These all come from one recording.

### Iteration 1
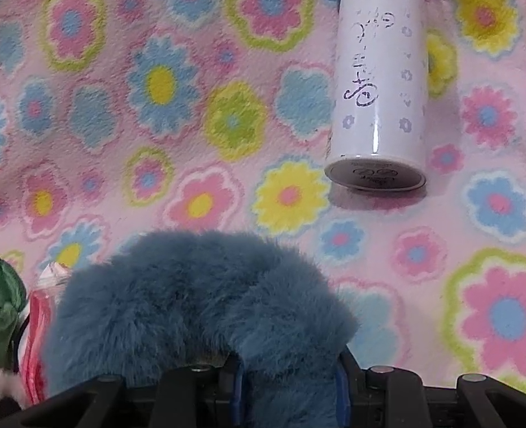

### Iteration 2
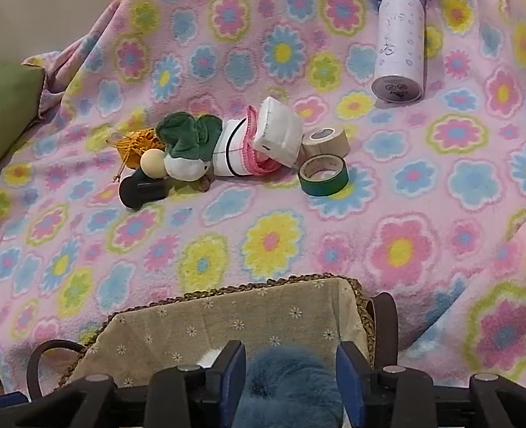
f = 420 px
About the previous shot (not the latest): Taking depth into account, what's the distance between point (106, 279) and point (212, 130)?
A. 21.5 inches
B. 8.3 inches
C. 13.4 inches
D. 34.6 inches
B
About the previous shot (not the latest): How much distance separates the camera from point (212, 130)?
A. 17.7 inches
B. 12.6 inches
B
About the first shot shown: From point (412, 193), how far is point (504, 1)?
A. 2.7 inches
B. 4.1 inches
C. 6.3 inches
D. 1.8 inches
C
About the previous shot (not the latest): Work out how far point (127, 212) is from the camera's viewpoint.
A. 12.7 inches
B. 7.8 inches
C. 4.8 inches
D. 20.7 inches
A
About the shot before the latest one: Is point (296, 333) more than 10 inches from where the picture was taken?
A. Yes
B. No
B
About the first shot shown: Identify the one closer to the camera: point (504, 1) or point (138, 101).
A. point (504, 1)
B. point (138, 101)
A
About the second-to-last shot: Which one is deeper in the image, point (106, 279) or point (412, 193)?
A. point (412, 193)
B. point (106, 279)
A
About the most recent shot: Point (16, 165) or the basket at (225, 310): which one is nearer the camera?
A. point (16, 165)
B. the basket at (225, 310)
B
